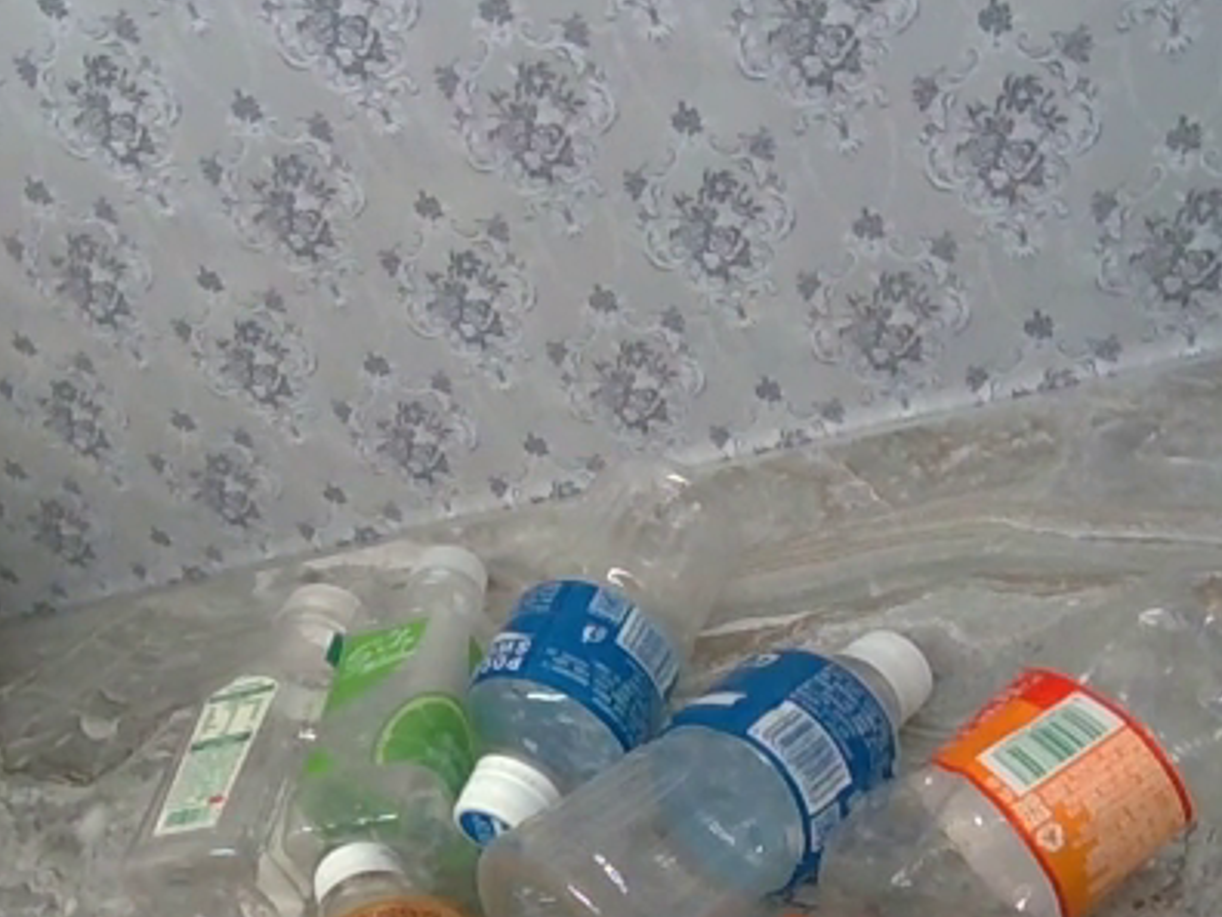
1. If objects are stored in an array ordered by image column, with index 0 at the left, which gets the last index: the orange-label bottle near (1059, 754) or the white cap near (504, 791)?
the orange-label bottle
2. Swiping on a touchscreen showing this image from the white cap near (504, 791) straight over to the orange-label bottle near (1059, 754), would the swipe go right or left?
right
